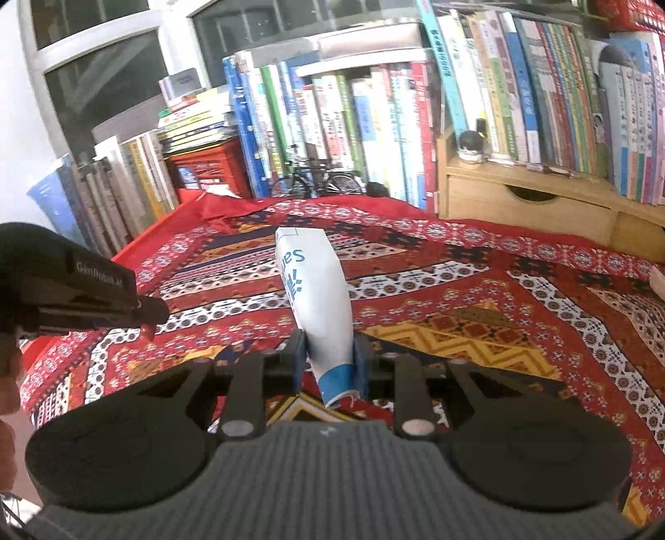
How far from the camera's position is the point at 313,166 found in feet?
1.707

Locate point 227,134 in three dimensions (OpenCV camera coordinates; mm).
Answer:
(-189, -243, 515)

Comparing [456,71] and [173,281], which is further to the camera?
[173,281]

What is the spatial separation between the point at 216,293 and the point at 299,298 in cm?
28.9

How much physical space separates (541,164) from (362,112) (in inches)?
11.12

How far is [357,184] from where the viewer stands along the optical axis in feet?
1.645

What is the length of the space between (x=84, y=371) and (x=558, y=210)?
2.263 ft

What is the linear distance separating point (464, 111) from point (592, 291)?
0.955 feet

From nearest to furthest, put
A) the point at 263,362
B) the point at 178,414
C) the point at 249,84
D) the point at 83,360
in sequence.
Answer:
the point at 178,414 < the point at 263,362 < the point at 83,360 < the point at 249,84

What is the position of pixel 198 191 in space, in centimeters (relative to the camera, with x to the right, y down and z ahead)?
(-29.4, -16.6, 63.7)

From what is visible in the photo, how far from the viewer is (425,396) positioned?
69mm

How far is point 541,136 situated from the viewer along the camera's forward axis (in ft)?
1.088

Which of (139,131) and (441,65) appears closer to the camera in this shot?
(441,65)

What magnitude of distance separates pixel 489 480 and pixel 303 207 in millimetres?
507

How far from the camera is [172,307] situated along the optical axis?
398 mm

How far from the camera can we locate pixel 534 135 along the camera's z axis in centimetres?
33.4

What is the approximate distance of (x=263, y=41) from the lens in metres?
0.685

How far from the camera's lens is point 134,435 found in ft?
0.155

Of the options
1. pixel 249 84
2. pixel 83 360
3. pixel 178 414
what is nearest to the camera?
pixel 178 414

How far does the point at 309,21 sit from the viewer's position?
0.591 metres

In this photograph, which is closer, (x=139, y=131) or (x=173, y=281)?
(x=173, y=281)

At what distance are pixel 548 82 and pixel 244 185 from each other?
1.851ft

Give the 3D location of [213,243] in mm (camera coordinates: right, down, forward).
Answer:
(-199, -38, 504)
